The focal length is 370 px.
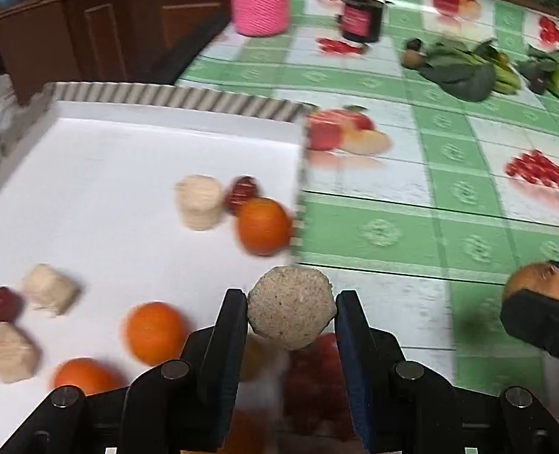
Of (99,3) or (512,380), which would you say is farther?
(99,3)

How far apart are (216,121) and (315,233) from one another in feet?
0.384

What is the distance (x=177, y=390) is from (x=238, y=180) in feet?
0.550

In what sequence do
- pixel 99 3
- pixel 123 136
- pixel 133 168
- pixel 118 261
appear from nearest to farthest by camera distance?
pixel 118 261 < pixel 133 168 < pixel 123 136 < pixel 99 3

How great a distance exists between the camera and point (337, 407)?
157mm

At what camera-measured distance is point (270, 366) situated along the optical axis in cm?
16.0

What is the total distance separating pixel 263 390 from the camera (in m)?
0.156

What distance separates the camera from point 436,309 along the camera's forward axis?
189 millimetres

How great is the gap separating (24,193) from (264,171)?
0.594 feet

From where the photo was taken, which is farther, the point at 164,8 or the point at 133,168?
the point at 164,8

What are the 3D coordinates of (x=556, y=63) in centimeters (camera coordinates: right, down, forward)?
(38.7, -22.6, 37.0)

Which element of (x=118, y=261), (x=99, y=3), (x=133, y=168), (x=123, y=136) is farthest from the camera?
(x=99, y=3)

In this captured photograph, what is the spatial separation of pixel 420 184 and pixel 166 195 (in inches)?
7.12

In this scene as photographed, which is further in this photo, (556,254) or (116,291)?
(556,254)

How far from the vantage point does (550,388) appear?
0.150 metres

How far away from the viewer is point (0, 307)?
0.151m

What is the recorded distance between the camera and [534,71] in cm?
38.8

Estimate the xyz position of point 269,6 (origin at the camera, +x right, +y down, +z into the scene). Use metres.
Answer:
(-0.014, -0.282, 0.412)

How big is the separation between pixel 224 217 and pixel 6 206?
16.4cm

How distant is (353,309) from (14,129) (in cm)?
27.1

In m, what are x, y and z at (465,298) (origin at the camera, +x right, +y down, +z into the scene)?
(0.108, 0.043, 0.193)

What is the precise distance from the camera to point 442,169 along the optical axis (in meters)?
0.270

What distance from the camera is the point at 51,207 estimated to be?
8.58 inches
